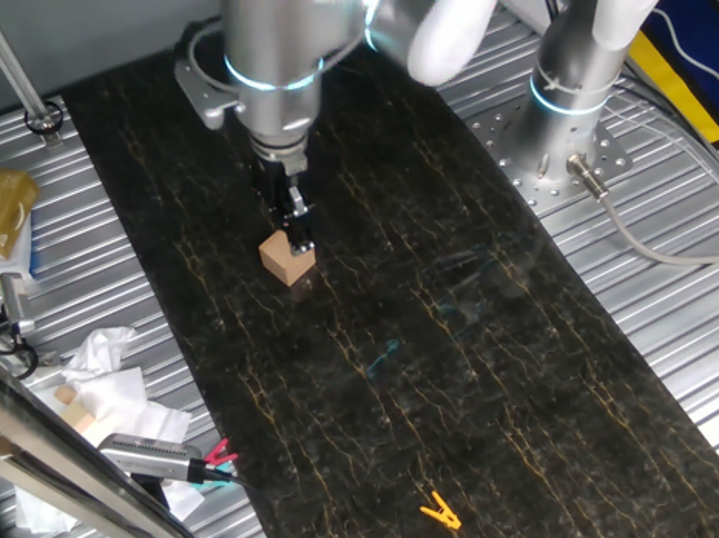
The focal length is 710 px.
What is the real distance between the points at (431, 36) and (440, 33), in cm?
0.9
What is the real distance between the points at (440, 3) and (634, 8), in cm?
37.3
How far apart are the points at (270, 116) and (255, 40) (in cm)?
9.8
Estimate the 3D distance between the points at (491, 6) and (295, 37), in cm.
19.2
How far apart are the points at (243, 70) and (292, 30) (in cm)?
7.4
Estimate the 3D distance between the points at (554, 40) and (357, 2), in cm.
42.2
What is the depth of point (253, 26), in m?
0.660
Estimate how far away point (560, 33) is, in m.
0.987
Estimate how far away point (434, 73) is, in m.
0.696
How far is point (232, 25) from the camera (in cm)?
67.2
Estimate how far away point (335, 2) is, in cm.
67.2
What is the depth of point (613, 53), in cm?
97.7
